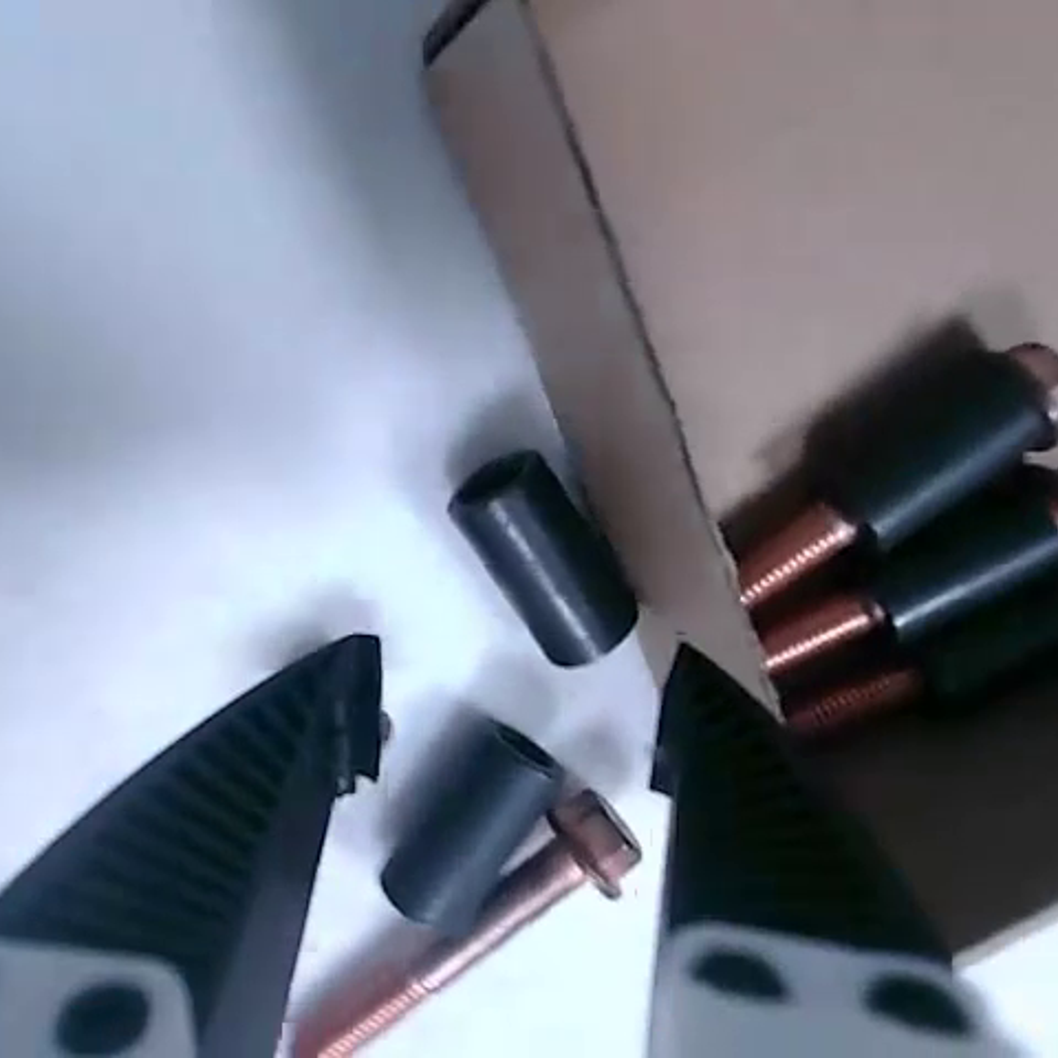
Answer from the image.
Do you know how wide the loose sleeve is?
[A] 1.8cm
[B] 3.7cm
[A] 1.8cm
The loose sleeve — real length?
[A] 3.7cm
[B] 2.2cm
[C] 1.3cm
[A] 3.7cm
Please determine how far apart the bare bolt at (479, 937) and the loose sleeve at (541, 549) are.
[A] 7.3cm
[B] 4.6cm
[A] 7.3cm
